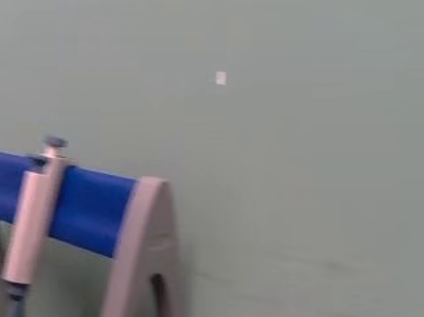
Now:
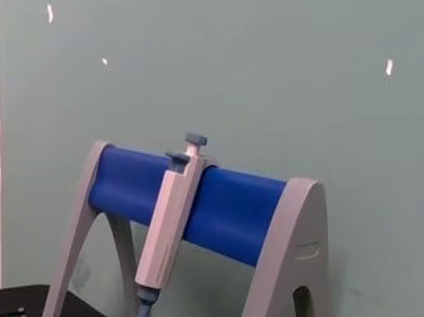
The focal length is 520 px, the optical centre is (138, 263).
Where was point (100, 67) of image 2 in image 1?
out of view
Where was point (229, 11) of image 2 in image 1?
[83, 18]
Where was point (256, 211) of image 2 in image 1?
[113, 207]
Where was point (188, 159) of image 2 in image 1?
[49, 161]
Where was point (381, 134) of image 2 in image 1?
[217, 137]
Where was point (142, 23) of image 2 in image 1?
[0, 23]
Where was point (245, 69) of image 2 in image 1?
[100, 74]
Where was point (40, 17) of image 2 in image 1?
out of view
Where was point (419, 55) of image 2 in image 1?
[243, 70]
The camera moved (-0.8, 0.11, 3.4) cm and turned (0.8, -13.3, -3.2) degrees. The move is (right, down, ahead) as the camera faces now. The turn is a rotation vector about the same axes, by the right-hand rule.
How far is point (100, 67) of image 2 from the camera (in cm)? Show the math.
In image 1: out of view, so can't triangulate
Estimated depth ≈ 73.8 cm
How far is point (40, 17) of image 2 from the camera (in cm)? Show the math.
In image 1: out of view, so can't triangulate
Estimated depth ≈ 87.2 cm
